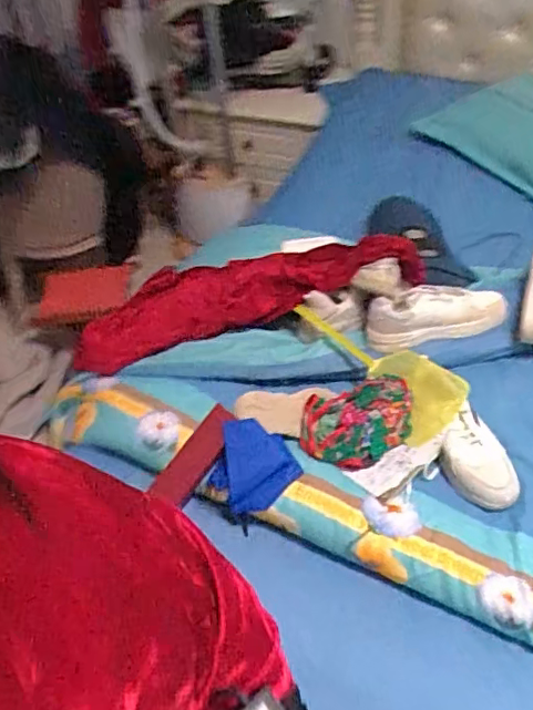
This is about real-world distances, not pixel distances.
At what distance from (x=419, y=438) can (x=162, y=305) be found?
588mm

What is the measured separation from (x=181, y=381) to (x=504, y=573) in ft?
2.04

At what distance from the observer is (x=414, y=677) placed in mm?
824

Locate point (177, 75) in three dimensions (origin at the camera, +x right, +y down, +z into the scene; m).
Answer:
(-0.385, -1.213, 2.716)

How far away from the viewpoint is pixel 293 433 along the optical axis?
1.00 m

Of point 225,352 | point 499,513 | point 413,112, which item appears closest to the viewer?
point 499,513

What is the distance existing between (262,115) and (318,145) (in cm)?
26.9

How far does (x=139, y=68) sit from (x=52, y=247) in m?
0.88

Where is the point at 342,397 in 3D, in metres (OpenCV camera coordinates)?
(0.126, 0.069, 1.011)

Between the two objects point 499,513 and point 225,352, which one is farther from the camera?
point 225,352

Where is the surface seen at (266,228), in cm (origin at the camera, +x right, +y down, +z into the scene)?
(0.0, -32.0, 157.2)

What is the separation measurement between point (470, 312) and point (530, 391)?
182 mm

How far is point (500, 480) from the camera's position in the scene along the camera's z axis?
902mm

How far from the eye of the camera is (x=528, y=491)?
93.1 centimetres

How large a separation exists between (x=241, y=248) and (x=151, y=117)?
0.88m

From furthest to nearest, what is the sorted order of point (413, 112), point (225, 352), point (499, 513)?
point (413, 112) > point (225, 352) > point (499, 513)

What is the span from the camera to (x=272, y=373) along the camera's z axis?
3.630 ft

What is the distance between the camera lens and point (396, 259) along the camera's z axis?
1.14 metres

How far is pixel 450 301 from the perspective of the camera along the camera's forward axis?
1.12m

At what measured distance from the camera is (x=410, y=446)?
0.96 metres

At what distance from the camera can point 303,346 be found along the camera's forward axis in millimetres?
1108

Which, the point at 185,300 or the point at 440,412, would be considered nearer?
the point at 440,412

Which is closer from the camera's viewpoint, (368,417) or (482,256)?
(368,417)
